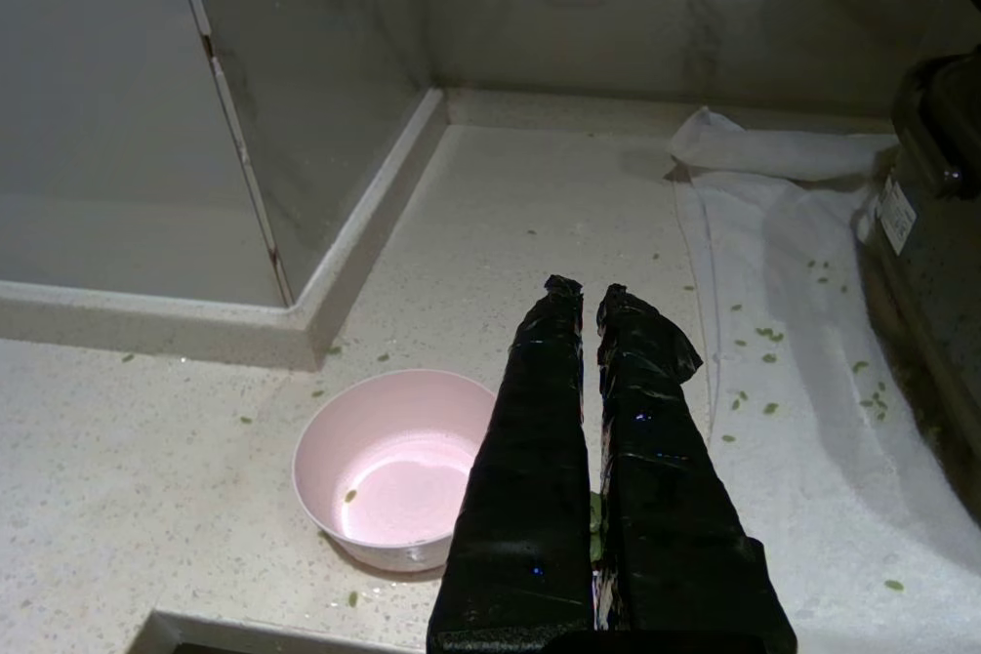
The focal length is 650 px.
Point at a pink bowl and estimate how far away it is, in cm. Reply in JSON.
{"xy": [392, 435], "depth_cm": 38.1}
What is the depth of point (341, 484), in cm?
36.0
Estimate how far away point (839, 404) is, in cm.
41.2
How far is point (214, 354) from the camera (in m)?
0.434
